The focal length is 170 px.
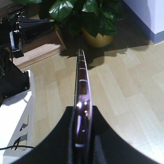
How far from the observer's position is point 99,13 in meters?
1.14

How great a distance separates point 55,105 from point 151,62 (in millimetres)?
870

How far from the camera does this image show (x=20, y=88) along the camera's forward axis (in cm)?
53.6

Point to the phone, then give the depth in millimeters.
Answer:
(82, 78), 127 millimeters

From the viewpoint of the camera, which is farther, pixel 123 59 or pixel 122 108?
pixel 123 59

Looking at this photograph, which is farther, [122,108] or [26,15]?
[26,15]

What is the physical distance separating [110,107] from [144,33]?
811 millimetres

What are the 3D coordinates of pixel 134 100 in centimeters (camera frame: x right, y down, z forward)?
(38.0, 13.3, 124.0)

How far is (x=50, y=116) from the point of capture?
139.3 centimetres

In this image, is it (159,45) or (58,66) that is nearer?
(159,45)

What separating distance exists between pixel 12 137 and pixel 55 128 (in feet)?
1.40

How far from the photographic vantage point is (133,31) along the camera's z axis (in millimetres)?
1645

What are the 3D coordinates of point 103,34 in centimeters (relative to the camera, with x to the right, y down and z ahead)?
(17.4, -38.2, 133.4)

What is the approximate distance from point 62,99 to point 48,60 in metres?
0.55

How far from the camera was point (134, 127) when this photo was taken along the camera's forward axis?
3.722 feet

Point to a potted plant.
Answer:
(98, 34)

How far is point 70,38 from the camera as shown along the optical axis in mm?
1891

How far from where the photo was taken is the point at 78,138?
0.266 ft

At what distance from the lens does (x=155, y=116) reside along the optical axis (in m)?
1.13
